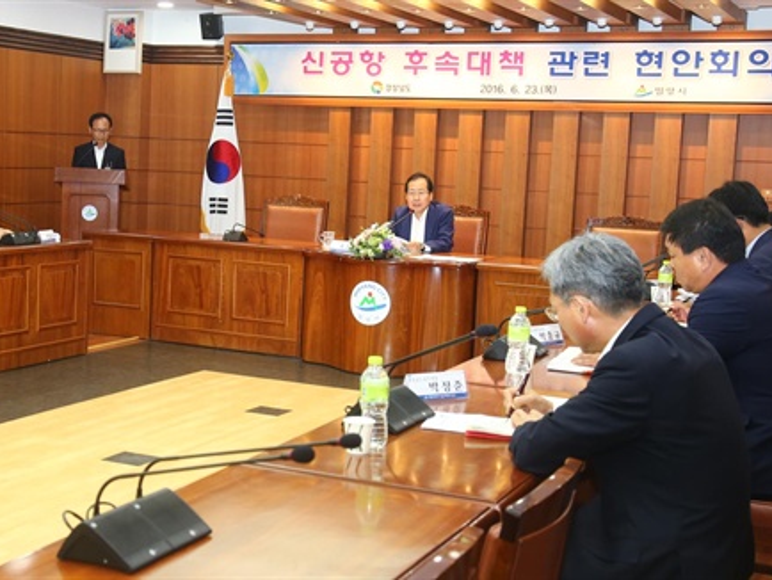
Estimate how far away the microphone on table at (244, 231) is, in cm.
892.2
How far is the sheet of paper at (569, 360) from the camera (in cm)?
456.6
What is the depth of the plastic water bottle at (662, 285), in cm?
625.8
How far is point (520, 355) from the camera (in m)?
4.484
